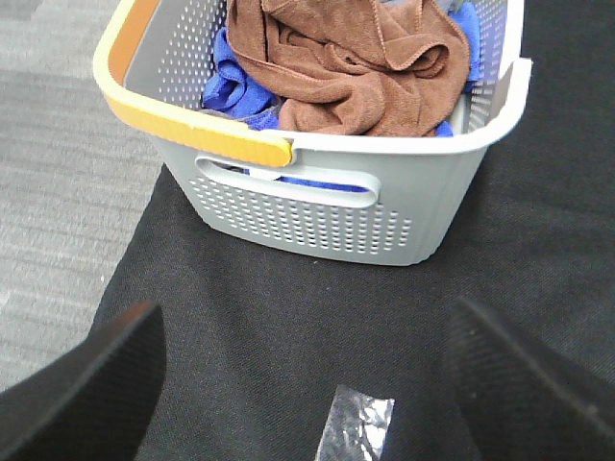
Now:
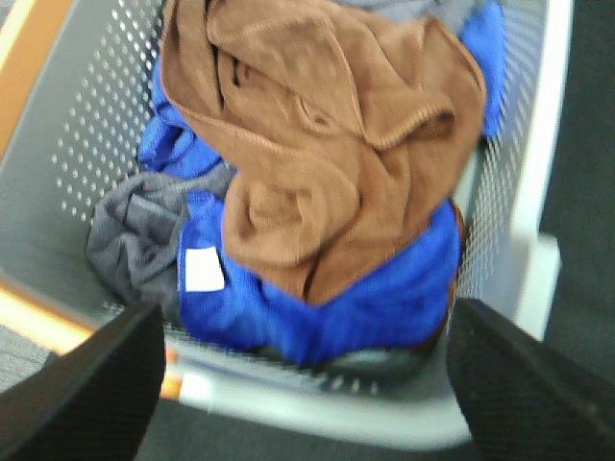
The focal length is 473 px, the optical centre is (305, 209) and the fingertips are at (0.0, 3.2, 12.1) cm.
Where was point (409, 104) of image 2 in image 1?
[417, 42]
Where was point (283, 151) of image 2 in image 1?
[323, 81]
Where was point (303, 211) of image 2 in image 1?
[341, 115]
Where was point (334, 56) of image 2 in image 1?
[362, 5]
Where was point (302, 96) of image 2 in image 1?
[336, 41]
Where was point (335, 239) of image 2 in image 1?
[368, 131]
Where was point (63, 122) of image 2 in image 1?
[161, 57]
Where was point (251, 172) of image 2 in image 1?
[298, 97]
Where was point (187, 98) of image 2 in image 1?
[244, 54]
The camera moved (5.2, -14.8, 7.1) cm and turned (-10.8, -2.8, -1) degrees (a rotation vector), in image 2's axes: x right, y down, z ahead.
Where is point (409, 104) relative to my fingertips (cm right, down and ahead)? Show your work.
In image 1: (417, 42)
Lens distortion: small
Without the rotation = (417, 42) rotated by (10.8, 2.8, 1) degrees = (457, -68)
Shift in y = -68 − 104 = -172 px
Pixels from centre = -68 − 209 = -277 px
Depth = (focal length × move down − pixels from centre × move ahead) / shift = (473 × (-14.8) − (-277) × 7.1) / (-172) = (-7000.4 − (-1966.7)) / (-172) = -5033.7 / (-172) = 29.3 cm
Right of the camera = (x − centre x) × depth / focal length = (409 − 305) × 29.3 / 473 = 6.4 cm
Down from the camera = (y − centre y) × depth / focal length = (104 − 209) × 29.3 / 473 = -6.5 cm
Offset = (right, down, depth) − fingertips = (6.4, -6.5, 29.3) − (0.0, 3.2, 12.1) = (6.4, -9.7, 17.2) cm
If I closed now, would that point be between the fingertips? no
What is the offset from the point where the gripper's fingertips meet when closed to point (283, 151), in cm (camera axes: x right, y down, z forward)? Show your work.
In image 1: (323, 81)
Lens distortion: small
Without the rotation = (323, 81) rotated by (10.8, 2.8, 1) degrees = (352, -21)
Shift in y = -21 − 151 = -172 px
Pixels from centre = -21 − 209 = -230 px
Depth = (focal length × move down − pixels from centre × move ahead) / shift = (473 × (-14.8) − (-230) × 7.1) / (-172) = (-7000.4 − (-1633)) / (-172) = -5367.4 / (-172) = 31.2 cm
Right of the camera = (x − centre x) × depth / focal length = (283 − 305) × 31.2 / 473 = -1.5 cm
Down from the camera = (y − centre y) × depth / focal length = (151 − 209) × 31.2 / 473 = -3.8 cm
Offset = (right, down, depth) − fingertips = (-1.5, -3.8, 31.2) − (0.0, 3.2, 12.1) = (-1.5, -7.0, 19.1) cm
If I closed now, would that point be between the fingertips? no
